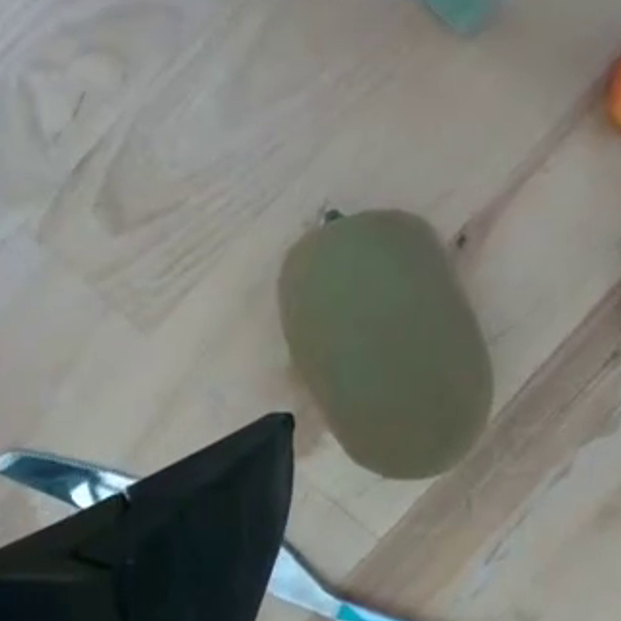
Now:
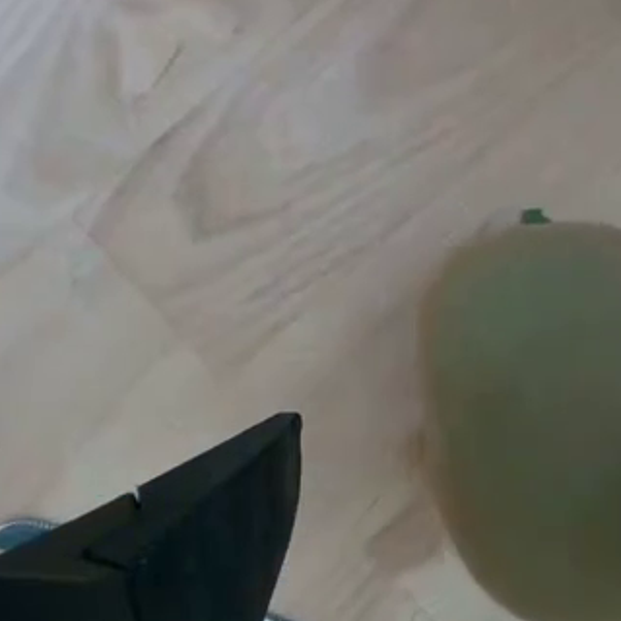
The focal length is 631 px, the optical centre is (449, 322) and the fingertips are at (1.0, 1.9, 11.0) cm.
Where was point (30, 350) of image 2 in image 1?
[3, 327]
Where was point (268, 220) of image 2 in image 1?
[167, 215]
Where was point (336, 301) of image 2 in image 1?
[223, 270]
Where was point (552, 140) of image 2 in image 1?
[368, 137]
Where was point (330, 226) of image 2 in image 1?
[213, 215]
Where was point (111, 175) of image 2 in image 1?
[46, 193]
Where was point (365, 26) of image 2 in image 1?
[220, 66]
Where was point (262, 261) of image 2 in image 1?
[166, 246]
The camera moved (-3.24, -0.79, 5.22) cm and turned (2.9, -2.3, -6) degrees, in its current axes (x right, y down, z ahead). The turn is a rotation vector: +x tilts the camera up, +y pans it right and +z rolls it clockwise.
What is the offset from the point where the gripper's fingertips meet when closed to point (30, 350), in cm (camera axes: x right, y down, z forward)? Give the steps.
Match in image 1: (3, 327)
Lens distortion: small
Without the rotation = (3, 327) rotated by (-2.9, 2.3, 6) degrees = (40, 314)
Shift in y = 314 − 350 = -36 px
Pixels from centre = 314 − 322 = -8 px
Depth = (focal length × move down − pixels from centre × move ahead) ÷ shift = (631 × (-0.79) − (-8) × 5.22) ÷ (-36) = (-498.49 − (-41.76)) ÷ (-36) = -456.73 ÷ (-36) = 12.7 cm
Right of the camera = (x − centre x) × depth ÷ focal length = (30 − 449) × 12.7 ÷ 631 = -8.4 cm
Down from the camera = (y − centre y) × depth ÷ focal length = (350 − 322) × 12.7 ÷ 631 = 0.6 cm
Offset = (right, down, depth) − fingertips = (-8.4, 0.6, 12.7) − (1.0, 1.9, 11.0) = (-9.4, -1.3, 1.7) cm
Between the fingers? no
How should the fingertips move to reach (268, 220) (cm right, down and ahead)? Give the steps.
Match in image 1: (167, 215)
Lens distortion: small
Without the rotation = (167, 215) rotated by (-2.9, 2.3, 6) degrees = (210, 222)
Shift in x = 210 − 268 = -58 px
Pixels from centre = 210 − 449 = -239 px
Depth = (focal length × move right − pixels from centre × move ahead) ÷ shift = (631 × (-3.24) − (-239) × 5.22) ÷ (-58) = (-2044.44 − (-1247.58)) ÷ (-58) = -796.86 ÷ (-58) = 13.7 cm
Right of the camera = (x − centre x) × depth ÷ focal length = (268 − 449) × 13.7 ÷ 631 = -3.9 cm
Down from the camera = (y − centre y) × depth ÷ focal length = (220 − 322) × 13.7 ÷ 631 = -2.2 cm
Offset = (right, down, depth) − fingertips = (-3.9, -2.2, 13.7) − (1.0, 1.9, 11.0) = (-4.9, -4.1, 2.7) cm
Between the fingers? no
